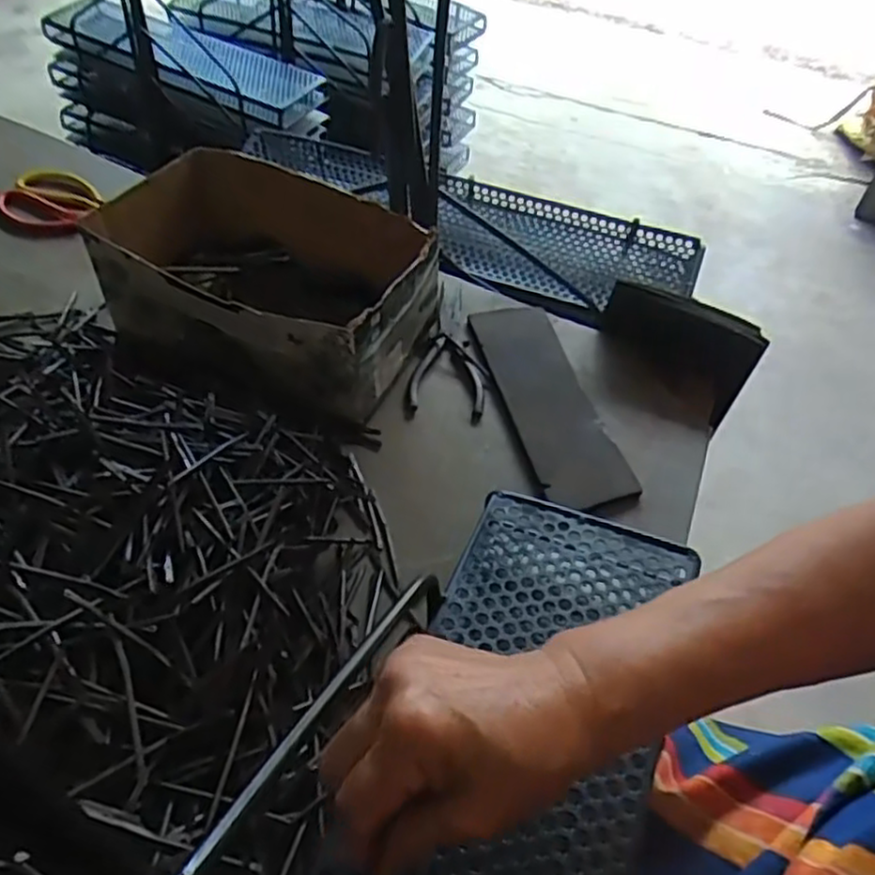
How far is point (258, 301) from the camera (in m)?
0.622
